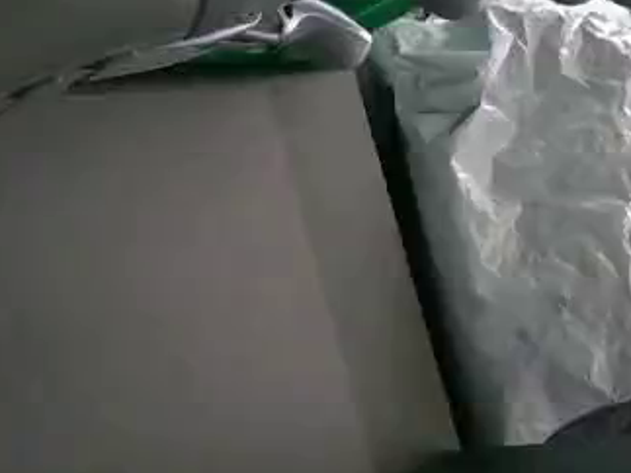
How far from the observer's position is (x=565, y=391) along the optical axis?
0.337m

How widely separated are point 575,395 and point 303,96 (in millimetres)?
162

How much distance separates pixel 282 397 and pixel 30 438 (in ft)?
0.256

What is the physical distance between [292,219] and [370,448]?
0.083m

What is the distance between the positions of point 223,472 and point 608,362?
0.560 ft

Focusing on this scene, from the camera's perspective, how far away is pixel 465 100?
0.355 meters

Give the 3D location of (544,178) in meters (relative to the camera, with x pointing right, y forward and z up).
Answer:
(0.099, 0.358, 0.025)

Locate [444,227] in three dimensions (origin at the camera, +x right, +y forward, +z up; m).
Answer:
(0.053, 0.343, 0.004)

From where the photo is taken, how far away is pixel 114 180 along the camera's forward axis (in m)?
0.253

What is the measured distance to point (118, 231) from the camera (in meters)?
0.250

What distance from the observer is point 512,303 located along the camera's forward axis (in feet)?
1.111

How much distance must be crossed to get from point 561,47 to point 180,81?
193 millimetres

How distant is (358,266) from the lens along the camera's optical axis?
309 mm

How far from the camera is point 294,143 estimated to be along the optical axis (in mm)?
301

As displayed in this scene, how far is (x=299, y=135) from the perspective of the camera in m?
0.304

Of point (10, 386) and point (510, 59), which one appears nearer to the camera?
point (10, 386)

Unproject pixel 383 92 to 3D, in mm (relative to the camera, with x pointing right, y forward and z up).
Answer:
(30, 358, 61)

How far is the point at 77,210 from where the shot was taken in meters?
0.243

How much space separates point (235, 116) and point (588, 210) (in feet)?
0.525

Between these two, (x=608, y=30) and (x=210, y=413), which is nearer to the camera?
(x=210, y=413)

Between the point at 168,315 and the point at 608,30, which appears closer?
the point at 168,315
